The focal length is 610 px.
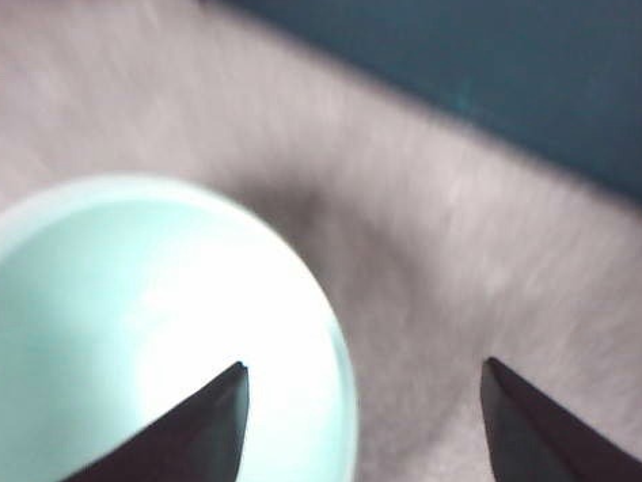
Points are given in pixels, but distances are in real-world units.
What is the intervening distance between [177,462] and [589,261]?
0.145 metres

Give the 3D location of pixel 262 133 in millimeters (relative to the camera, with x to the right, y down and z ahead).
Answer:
(-21, -38, 219)

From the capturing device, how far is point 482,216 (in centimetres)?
19.6

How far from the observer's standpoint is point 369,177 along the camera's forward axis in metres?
0.207

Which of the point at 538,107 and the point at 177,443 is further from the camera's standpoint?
the point at 538,107

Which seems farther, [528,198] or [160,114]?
[160,114]

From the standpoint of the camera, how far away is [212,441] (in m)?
0.101

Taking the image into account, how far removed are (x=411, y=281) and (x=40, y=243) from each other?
0.358 feet

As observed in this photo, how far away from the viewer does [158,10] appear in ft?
0.774

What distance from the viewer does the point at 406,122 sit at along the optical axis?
0.679 ft

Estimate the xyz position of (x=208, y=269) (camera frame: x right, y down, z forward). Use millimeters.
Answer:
(-36, 9, 200)

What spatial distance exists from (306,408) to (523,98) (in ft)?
0.398

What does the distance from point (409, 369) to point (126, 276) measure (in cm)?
9.3

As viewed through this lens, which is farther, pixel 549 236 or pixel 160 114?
pixel 160 114

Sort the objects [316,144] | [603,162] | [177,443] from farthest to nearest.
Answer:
[316,144] > [603,162] > [177,443]

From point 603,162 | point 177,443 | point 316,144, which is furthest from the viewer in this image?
point 316,144

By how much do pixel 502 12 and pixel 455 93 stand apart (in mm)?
32

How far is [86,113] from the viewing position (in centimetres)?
23.7

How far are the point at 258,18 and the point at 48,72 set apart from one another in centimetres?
8.6

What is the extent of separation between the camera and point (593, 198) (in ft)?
0.619

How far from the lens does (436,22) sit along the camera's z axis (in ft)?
0.676

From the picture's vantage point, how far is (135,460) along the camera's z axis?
0.086 m

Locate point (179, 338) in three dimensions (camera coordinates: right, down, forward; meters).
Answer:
(-0.047, 0.033, 0.209)
